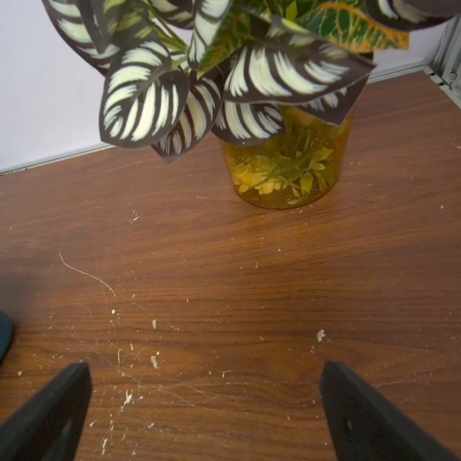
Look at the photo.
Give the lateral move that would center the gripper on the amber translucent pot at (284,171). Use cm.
8.9 cm to the right or so.

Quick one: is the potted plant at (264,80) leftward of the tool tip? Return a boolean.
False

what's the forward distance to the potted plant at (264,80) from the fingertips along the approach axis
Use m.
Approximately 0.068 m.

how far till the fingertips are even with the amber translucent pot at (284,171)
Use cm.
21.8 cm in the pointing direction.

